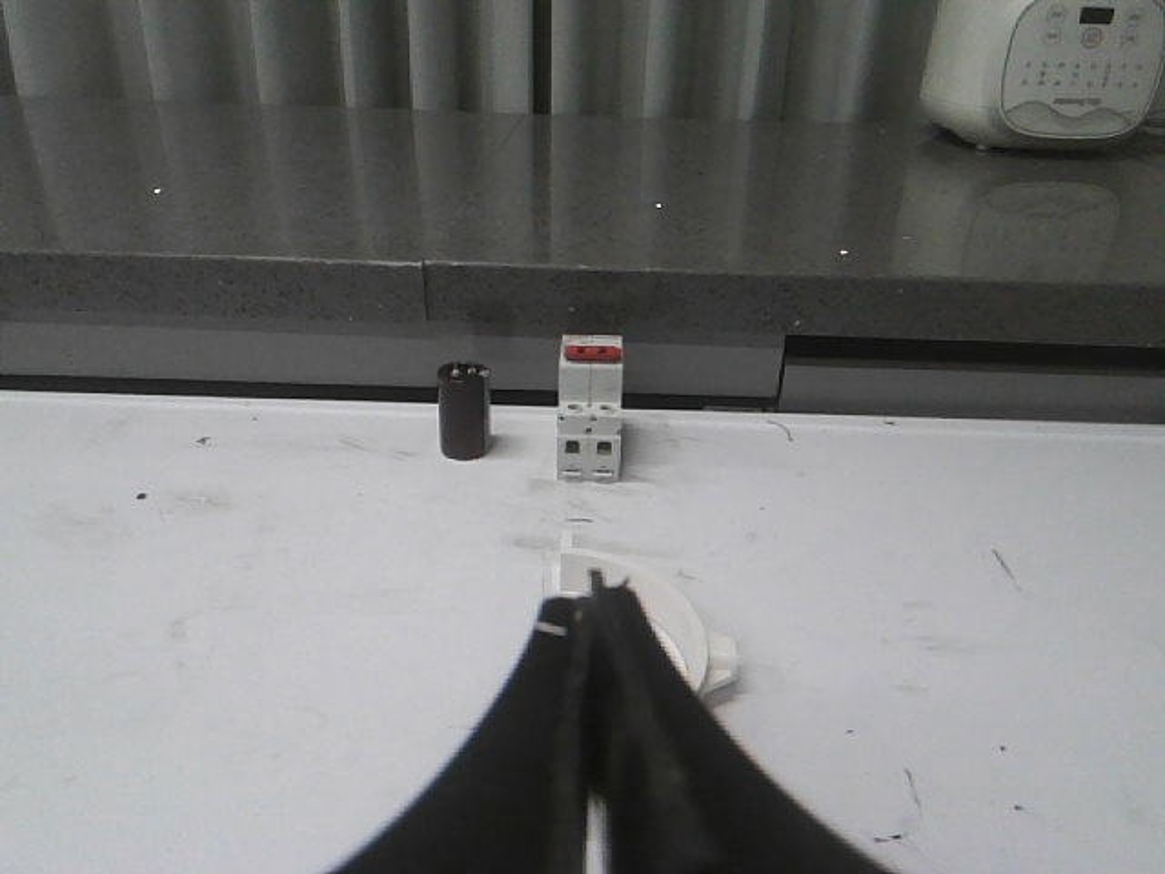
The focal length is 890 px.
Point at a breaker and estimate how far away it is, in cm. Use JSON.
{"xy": [588, 359], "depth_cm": 48.9}
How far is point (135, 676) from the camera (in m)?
0.361
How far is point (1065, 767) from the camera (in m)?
0.330
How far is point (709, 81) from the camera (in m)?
1.117
